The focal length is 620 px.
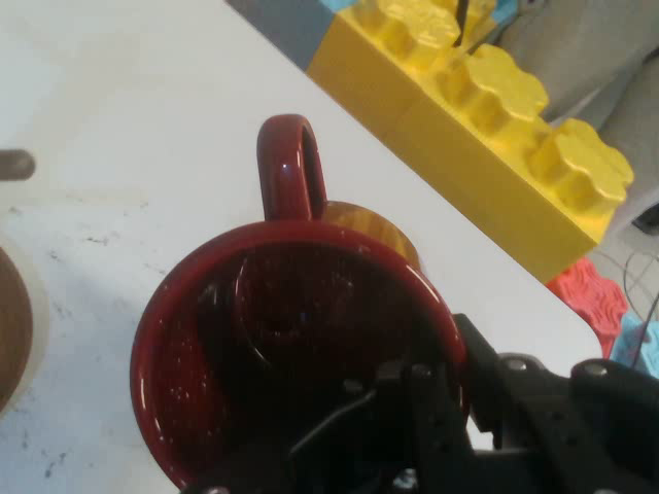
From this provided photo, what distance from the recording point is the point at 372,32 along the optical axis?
80.2 centimetres

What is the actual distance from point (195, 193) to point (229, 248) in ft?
0.92

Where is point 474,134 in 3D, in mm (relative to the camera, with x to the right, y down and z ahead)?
(181, -141, 788)

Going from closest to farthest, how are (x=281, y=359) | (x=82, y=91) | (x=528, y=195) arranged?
(x=281, y=359), (x=82, y=91), (x=528, y=195)

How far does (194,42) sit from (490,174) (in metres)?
0.44

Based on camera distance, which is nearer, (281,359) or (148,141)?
(281,359)

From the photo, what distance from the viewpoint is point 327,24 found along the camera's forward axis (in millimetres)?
815

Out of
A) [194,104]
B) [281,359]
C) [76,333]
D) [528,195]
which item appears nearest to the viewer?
[281,359]

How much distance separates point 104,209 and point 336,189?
0.18 m

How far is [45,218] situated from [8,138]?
0.06 m

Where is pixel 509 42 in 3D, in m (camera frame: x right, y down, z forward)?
(0.266, -0.304, 0.935)

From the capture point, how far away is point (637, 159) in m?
0.87

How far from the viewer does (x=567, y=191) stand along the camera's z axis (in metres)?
0.79

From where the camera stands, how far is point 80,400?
0.32 metres

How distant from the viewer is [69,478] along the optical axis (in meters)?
0.30

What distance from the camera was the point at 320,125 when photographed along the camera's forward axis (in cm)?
52.3

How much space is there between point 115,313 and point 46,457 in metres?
0.09

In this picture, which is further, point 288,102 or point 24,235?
point 288,102

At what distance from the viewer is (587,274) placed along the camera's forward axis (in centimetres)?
94.3

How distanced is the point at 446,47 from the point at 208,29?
402 millimetres

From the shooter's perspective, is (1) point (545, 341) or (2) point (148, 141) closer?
(2) point (148, 141)

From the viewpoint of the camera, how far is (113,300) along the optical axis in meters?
0.36

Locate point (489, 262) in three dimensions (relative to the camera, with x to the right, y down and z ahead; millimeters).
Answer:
(134, 14, 523)
